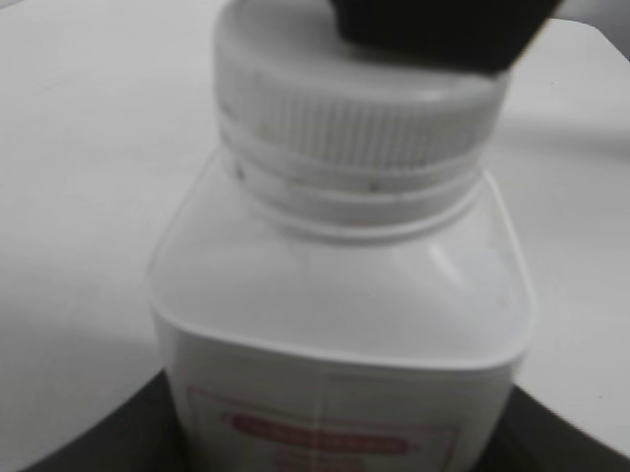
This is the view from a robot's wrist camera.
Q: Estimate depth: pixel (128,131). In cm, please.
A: About 26.3 cm from the camera.
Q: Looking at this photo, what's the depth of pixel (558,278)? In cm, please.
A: Close to 20.3 cm.
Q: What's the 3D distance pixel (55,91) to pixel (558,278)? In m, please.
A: About 0.292 m, straight-line.
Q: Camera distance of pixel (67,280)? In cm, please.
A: It's roughly 17.3 cm from the lens.
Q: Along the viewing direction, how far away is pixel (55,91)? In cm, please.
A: Roughly 29.5 cm.
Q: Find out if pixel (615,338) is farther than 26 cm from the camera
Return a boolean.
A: false
